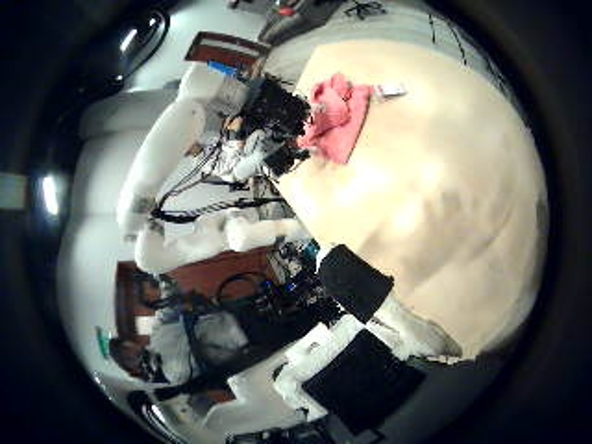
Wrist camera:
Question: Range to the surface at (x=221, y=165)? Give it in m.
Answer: ~1.384 meters

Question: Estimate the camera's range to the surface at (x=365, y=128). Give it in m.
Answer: ~0.314 meters

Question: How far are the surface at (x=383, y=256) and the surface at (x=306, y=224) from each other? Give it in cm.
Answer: ~29.5 centimeters

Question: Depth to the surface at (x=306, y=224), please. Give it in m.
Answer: ~0.529 meters

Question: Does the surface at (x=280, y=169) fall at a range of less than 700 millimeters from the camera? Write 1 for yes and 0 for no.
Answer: 1

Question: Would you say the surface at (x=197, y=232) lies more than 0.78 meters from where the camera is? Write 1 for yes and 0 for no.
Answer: 0

